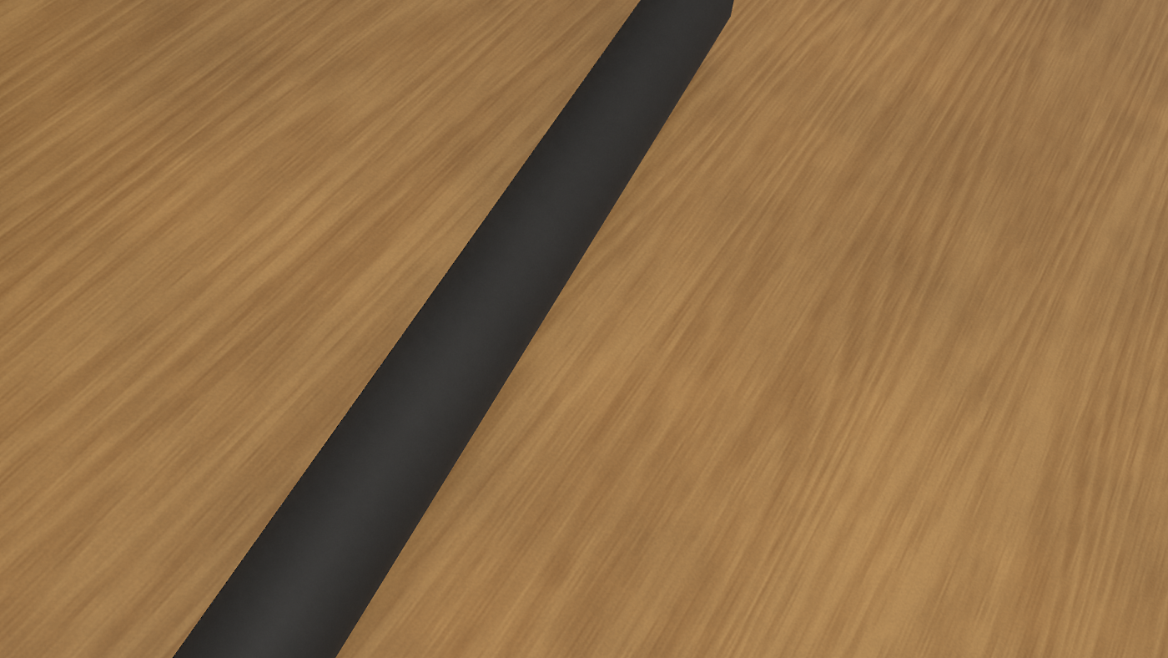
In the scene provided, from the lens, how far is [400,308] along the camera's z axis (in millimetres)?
372

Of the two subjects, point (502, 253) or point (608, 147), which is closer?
point (502, 253)

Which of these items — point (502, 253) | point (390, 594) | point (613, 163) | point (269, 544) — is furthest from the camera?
point (613, 163)

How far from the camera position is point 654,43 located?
0.429 metres

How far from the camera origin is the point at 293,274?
0.368 meters

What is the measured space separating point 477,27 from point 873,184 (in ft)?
0.406

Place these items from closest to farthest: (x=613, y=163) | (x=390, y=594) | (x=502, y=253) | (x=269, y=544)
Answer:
(x=269, y=544), (x=390, y=594), (x=502, y=253), (x=613, y=163)

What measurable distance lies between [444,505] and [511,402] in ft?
0.114

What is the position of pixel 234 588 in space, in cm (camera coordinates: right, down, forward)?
(-6.3, 4.7, 28.7)

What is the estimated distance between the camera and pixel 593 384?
1.237 ft

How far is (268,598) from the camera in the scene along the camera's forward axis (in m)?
0.283

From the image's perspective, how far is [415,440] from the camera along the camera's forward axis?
0.317 m

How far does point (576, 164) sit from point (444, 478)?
3.80 inches

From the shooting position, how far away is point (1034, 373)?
43.3 cm

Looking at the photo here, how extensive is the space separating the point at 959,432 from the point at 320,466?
17.8 centimetres

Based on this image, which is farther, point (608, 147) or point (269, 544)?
point (608, 147)

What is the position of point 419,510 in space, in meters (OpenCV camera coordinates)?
(-0.033, 0.036, 0.316)

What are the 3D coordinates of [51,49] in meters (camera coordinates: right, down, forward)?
(-0.131, -0.069, 0.388)

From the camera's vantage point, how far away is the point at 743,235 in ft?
1.410

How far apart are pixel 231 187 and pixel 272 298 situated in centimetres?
3.5

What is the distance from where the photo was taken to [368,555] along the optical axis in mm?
300

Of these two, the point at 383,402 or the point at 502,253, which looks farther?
the point at 502,253
